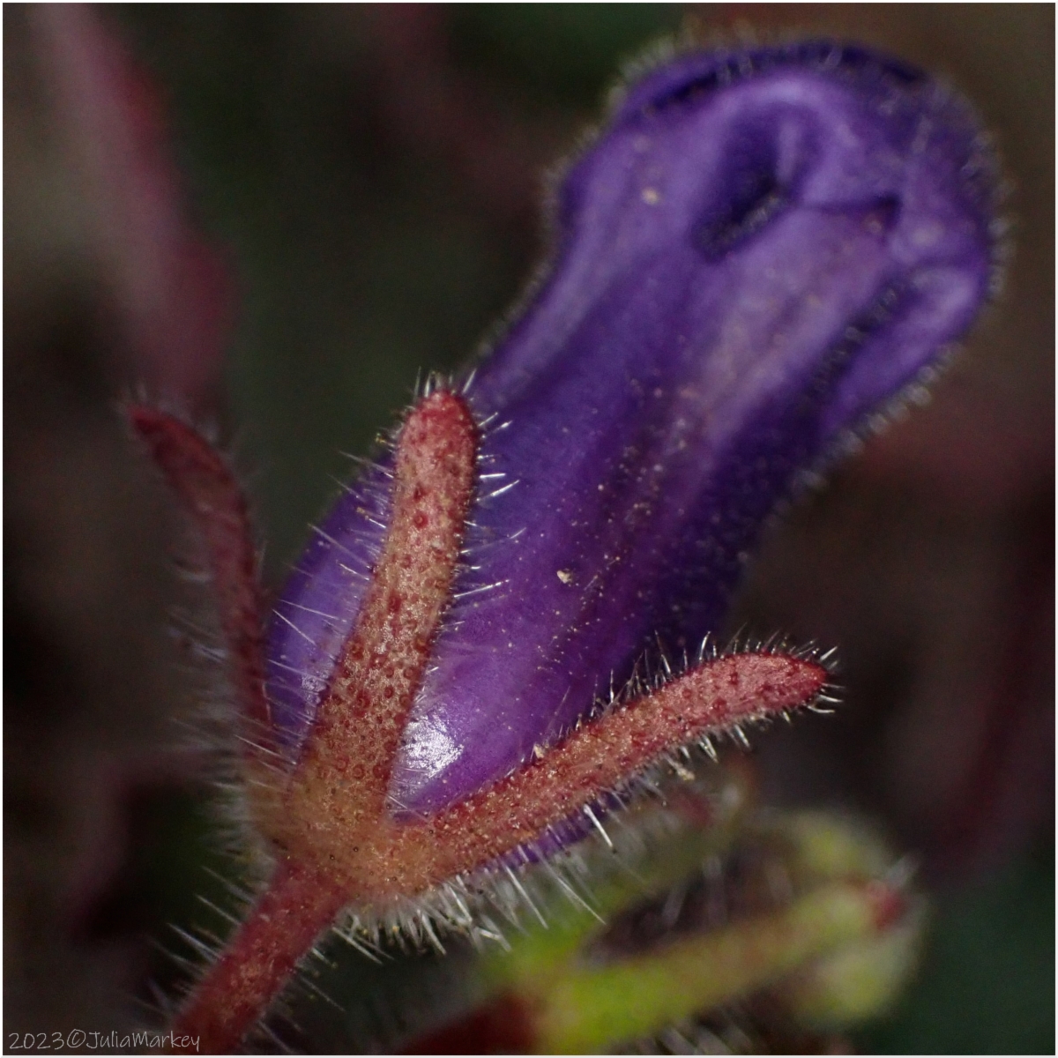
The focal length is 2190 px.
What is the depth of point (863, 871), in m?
0.040
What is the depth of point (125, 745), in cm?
4.4
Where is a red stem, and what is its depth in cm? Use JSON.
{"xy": [259, 958], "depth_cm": 3.0}
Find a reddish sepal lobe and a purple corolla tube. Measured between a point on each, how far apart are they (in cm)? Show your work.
Reddish sepal lobe: pixel (387, 640), depth ≈ 2.9 cm
Purple corolla tube: pixel (670, 386), depth ≈ 3.5 cm
Gap in the image plane ≈ 0.6 cm
Depth gap = 3.5 - 2.9 = 0.6 cm
Total distance = √(gap in the image plane² + depth gap²) = √(0.6² + 0.6²) = 0.8 cm
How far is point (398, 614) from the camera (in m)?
0.029
